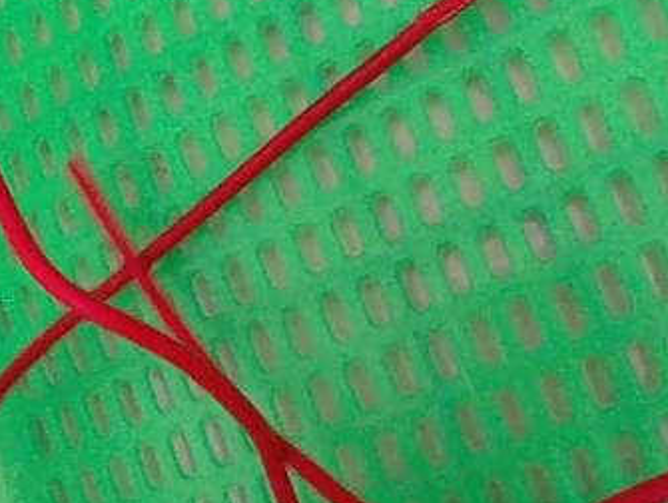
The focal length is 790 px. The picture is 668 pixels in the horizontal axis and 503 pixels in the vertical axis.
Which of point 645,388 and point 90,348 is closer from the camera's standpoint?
point 645,388

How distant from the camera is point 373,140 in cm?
12.7

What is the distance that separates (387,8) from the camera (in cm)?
12.9

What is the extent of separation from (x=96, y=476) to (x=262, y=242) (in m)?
0.050

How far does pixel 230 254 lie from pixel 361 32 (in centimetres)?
4.1

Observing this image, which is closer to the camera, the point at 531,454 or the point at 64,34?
the point at 531,454

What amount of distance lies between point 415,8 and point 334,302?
48 mm

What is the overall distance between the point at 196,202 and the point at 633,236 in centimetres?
6.9

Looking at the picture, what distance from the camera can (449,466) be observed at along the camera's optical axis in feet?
0.393

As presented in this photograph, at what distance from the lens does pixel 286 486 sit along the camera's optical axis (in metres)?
0.124

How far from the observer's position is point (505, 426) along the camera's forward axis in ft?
0.389

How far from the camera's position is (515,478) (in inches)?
4.62

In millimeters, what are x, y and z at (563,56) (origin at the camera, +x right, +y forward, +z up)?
(34, 122, 29)

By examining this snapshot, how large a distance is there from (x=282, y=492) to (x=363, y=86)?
6.6 cm

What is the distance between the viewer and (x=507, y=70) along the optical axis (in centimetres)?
12.3

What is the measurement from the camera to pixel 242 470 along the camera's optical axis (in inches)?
4.99

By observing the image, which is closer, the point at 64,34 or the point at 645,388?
the point at 645,388

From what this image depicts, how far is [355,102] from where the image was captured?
0.422 ft

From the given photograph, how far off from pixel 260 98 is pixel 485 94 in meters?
0.036

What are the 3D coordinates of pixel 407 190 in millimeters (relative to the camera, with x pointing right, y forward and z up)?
(11, 125, 9)

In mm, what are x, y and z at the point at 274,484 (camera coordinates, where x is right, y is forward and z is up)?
(-10, 123, -37)
